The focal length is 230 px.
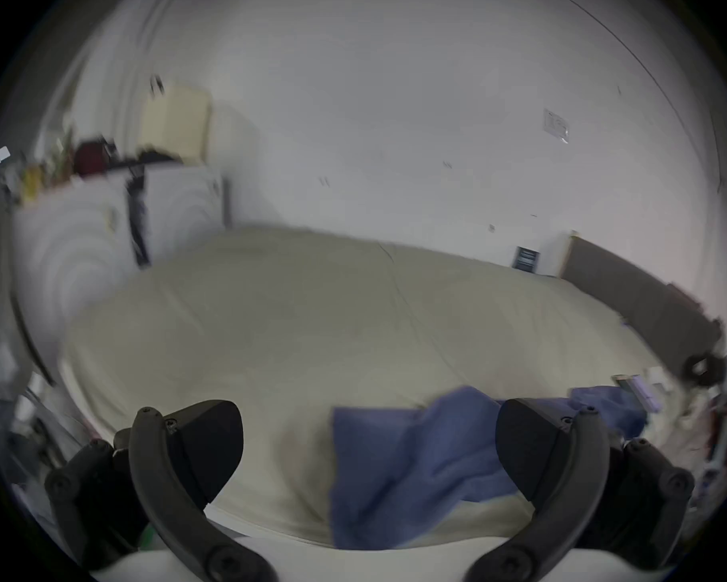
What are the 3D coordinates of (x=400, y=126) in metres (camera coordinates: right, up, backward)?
(0.188, 0.881, -0.997)

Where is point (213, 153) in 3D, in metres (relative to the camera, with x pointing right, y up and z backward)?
(-0.963, 0.869, -1.067)

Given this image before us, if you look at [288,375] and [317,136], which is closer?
[288,375]

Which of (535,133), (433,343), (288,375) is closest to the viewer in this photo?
(288,375)

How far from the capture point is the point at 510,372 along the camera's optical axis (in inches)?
14.86

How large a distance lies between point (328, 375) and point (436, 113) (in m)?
1.308

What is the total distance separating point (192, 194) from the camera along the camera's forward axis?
78.8 centimetres

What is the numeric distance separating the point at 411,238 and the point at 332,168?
598mm

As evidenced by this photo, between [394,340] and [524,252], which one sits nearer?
[394,340]

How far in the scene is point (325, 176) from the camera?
1.174 metres

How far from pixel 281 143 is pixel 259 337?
1233mm

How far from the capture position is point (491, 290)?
0.789m

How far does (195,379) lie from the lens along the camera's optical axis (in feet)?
1.004

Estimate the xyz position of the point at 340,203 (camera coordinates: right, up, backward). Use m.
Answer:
(-0.130, 0.496, -1.222)

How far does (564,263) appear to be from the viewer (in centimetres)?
107.7

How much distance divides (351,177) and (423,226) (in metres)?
0.480

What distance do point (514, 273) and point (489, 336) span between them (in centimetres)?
79.7

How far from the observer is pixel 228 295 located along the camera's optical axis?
58.2 cm

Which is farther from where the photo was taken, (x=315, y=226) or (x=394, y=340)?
(x=315, y=226)

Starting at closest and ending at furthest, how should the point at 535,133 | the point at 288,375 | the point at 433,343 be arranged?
the point at 288,375
the point at 433,343
the point at 535,133

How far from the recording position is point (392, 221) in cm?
121.2

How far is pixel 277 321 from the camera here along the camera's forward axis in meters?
0.504

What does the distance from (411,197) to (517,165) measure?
25.70 inches
